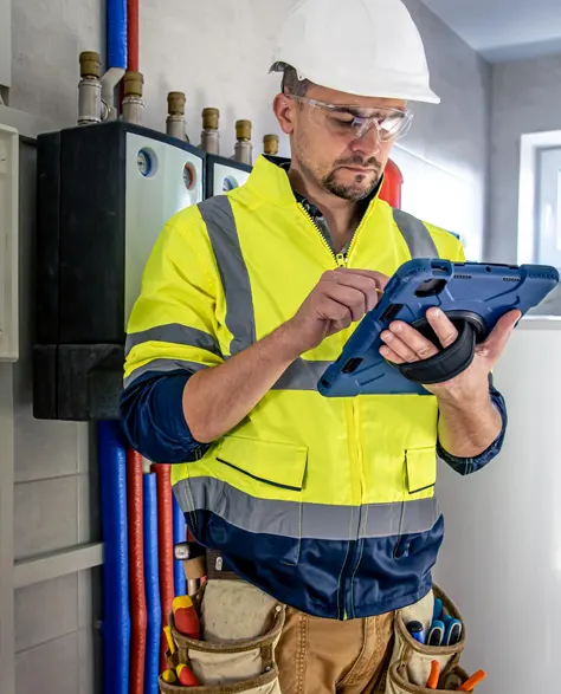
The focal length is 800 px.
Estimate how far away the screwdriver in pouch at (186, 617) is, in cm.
110.4
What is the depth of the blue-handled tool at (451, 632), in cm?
118.3
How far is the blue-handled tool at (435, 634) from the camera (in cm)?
116.4
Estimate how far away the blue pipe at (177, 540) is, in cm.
181.5
